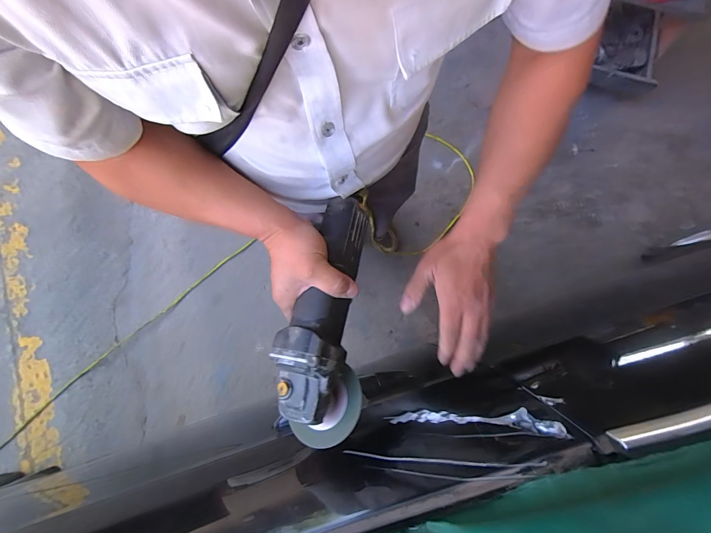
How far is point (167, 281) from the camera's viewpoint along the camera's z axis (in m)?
1.37

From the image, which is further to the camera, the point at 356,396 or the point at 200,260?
the point at 200,260

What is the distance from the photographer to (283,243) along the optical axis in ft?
1.17

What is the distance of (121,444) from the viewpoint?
1.23m

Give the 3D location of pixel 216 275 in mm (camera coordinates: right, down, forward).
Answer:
(-551, 34, 1336)

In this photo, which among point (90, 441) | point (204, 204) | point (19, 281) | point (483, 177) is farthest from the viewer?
point (19, 281)

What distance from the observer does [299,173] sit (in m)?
0.36

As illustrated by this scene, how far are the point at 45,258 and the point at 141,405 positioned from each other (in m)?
0.72

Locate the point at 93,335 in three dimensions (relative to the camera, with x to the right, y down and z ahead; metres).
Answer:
(-1.026, 0.272, 1.323)

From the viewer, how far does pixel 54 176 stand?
4.720ft

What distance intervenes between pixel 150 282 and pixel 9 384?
65.6 cm

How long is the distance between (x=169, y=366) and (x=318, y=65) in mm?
1390

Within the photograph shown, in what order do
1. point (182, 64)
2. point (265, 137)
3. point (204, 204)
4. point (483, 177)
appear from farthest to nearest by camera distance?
point (483, 177) > point (204, 204) > point (265, 137) > point (182, 64)

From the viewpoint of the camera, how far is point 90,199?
1.45 m

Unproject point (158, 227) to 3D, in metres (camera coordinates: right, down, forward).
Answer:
(-0.822, -0.163, 1.408)

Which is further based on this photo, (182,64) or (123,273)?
(123,273)

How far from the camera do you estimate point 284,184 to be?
1.281 feet

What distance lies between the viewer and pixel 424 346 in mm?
1321

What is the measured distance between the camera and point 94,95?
261mm

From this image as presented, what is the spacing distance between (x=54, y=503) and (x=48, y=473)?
0.302ft

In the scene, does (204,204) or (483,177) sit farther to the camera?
(483,177)

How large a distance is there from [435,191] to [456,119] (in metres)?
0.39

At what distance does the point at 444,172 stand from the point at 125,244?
4.505 feet
